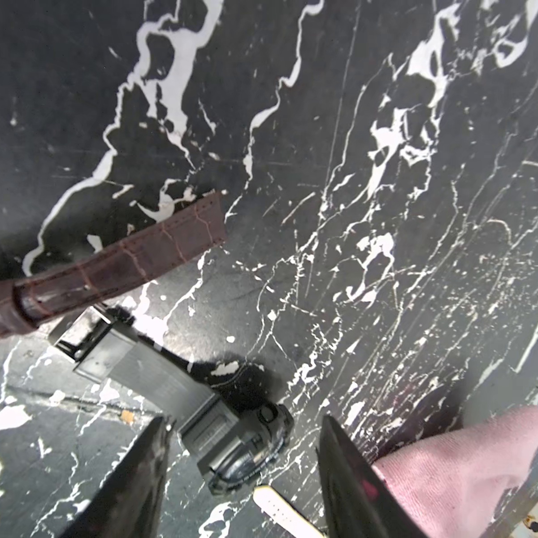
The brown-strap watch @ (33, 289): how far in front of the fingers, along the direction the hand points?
Roughly 2.5 cm ahead of the tips.
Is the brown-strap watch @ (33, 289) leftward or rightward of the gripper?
I'd say left.
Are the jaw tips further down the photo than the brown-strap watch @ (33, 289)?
Yes.
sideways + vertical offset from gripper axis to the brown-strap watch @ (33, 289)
It's 7.2 cm to the left and 3.5 cm up in the gripper's frame.
